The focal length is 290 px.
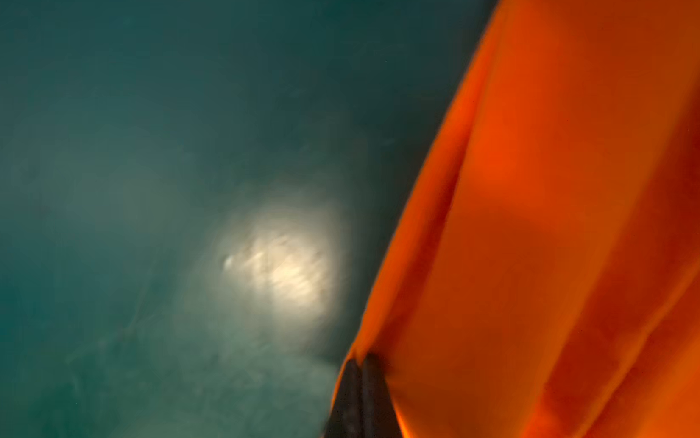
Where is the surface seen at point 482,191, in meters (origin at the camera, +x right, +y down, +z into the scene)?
(0.035, -0.007, 0.076)

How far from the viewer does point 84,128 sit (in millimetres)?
96

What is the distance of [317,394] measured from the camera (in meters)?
0.106

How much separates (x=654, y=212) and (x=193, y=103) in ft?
0.421

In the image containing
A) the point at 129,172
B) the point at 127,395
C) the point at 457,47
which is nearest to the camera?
the point at 457,47

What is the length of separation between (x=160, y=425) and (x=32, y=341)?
0.065 meters

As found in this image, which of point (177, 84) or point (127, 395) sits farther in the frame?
point (127, 395)

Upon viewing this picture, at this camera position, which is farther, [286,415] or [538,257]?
[286,415]

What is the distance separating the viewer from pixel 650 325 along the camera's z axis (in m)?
0.075

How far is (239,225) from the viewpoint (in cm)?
9.4

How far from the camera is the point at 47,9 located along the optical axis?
0.288ft

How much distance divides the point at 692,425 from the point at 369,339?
3.57 inches

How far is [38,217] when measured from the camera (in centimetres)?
10.8

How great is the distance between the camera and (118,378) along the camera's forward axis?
12.2 cm

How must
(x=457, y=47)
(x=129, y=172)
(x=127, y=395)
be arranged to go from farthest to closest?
(x=127, y=395)
(x=129, y=172)
(x=457, y=47)

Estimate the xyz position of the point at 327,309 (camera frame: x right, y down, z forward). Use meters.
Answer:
(-0.008, 0.028, 0.096)

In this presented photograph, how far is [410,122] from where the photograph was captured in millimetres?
77

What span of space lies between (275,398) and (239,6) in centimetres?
12.3

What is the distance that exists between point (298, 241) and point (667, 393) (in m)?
0.111

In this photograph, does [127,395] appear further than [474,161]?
Yes

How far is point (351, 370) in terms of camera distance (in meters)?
0.085

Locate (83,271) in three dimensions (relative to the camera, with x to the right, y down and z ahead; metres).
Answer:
(-0.102, 0.019, 0.111)

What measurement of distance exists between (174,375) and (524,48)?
0.156 m
